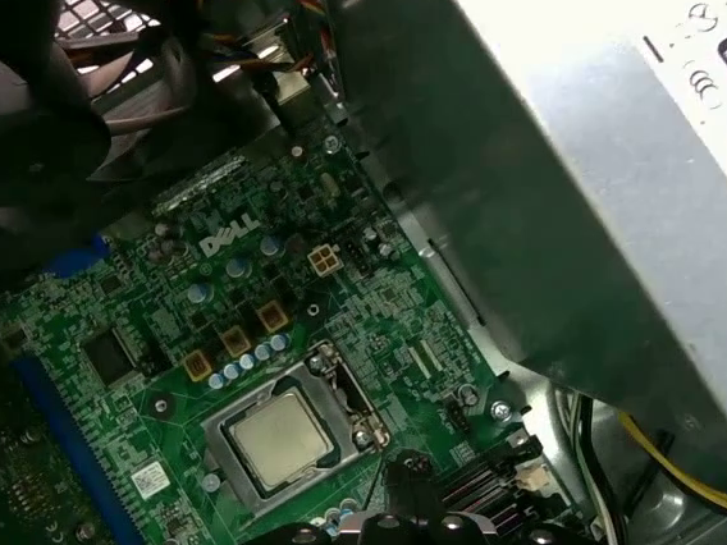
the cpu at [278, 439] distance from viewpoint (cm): 20
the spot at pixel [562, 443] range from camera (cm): 21
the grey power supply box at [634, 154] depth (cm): 7
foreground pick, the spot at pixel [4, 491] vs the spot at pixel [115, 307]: spot at pixel [4, 491]
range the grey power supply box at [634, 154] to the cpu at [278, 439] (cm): 17
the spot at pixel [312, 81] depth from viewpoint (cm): 23
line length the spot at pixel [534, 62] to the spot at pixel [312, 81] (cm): 17
